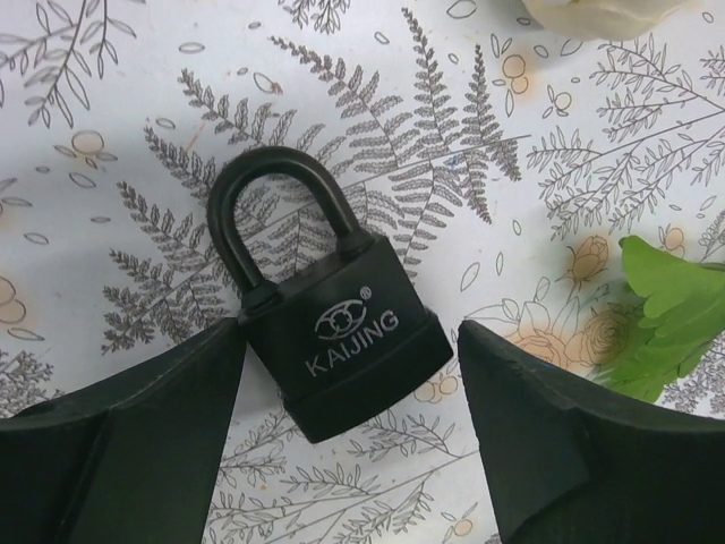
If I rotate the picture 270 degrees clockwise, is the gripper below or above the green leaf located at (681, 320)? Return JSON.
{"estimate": "below"}
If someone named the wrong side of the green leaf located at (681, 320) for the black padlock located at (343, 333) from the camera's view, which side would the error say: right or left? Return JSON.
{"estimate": "right"}
